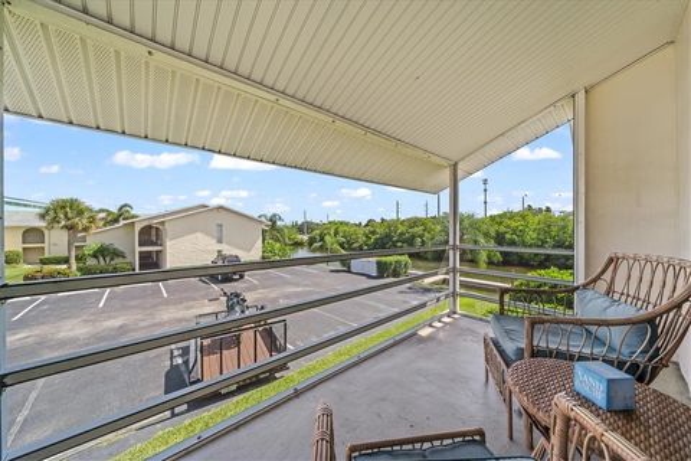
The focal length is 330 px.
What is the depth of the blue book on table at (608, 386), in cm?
115.6
